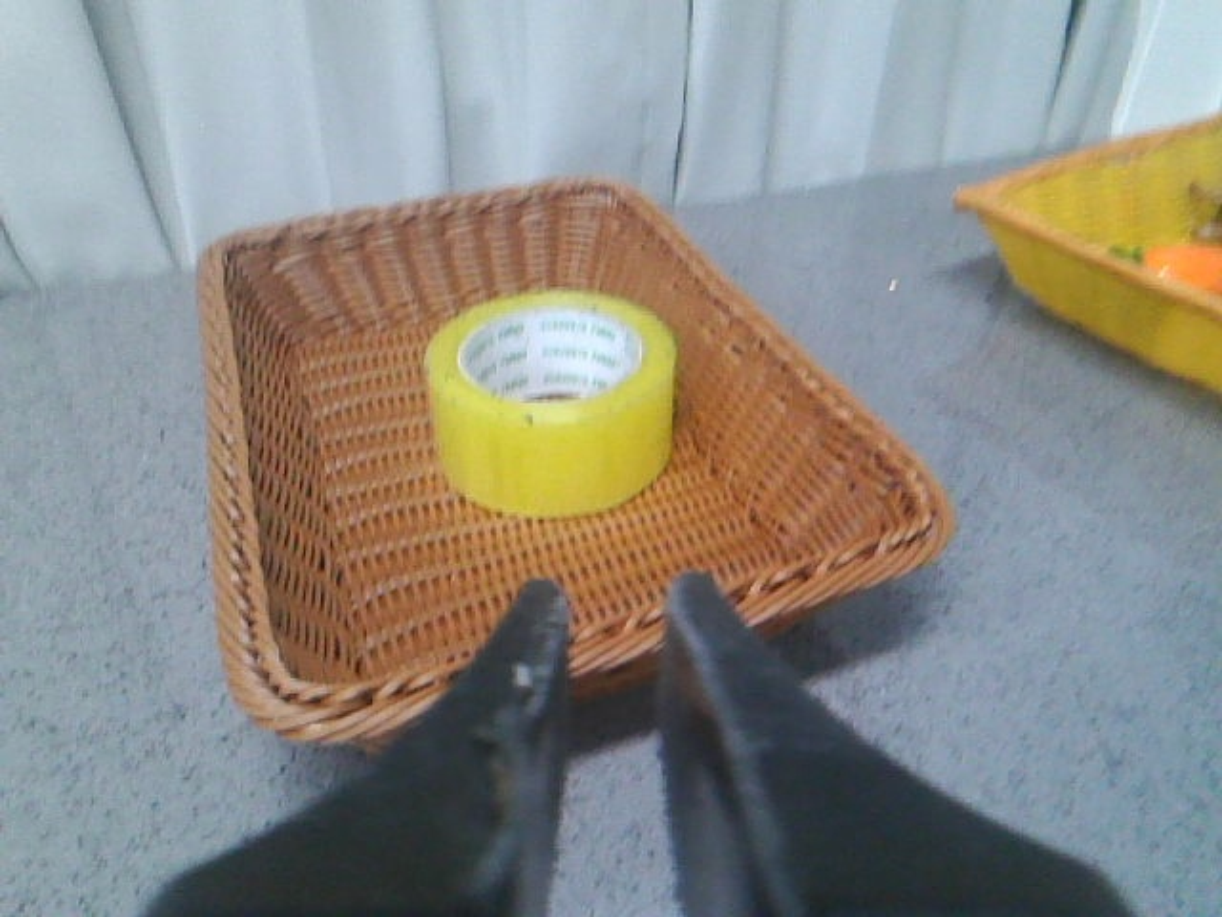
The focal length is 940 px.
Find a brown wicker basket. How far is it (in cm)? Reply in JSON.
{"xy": [363, 577], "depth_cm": 36.6}
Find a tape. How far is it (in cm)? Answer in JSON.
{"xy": [554, 381], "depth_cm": 43.7}
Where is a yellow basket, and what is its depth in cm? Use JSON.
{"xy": [1127, 186], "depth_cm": 60.4}
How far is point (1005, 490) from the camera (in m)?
0.439
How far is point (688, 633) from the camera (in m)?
0.094
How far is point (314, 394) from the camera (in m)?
0.467
